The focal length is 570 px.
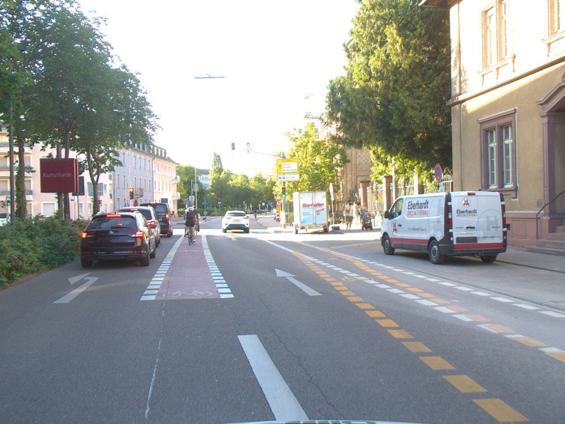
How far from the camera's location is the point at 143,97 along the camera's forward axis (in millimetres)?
27291

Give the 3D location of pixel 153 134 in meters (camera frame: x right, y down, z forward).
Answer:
(-7.11, -4.07, 31.62)

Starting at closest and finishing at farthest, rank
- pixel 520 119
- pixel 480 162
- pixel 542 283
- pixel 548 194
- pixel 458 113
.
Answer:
pixel 542 283
pixel 548 194
pixel 520 119
pixel 480 162
pixel 458 113

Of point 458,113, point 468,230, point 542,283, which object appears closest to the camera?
point 542,283

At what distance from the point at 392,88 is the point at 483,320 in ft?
63.1

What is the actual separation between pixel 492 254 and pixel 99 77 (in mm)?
15668

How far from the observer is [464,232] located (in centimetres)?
1532

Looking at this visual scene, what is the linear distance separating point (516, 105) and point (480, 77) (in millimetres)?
2924

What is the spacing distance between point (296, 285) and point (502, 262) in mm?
7420

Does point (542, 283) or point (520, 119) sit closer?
point (542, 283)

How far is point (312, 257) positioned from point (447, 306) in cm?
950

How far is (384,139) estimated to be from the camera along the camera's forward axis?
89.2 ft

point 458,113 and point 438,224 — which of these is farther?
point 458,113

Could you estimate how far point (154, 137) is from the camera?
2668 cm

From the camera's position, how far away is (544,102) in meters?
18.1

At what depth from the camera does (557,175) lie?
18.1 metres

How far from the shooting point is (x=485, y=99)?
22161 millimetres

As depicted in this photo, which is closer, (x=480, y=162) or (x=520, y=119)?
(x=520, y=119)

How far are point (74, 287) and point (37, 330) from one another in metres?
4.32

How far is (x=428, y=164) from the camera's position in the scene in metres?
28.4

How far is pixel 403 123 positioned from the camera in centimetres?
2614

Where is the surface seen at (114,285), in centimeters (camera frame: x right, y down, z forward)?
(-349, 146, 1201)

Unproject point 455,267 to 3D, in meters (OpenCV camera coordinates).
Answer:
(4.53, 1.38, 14.80)
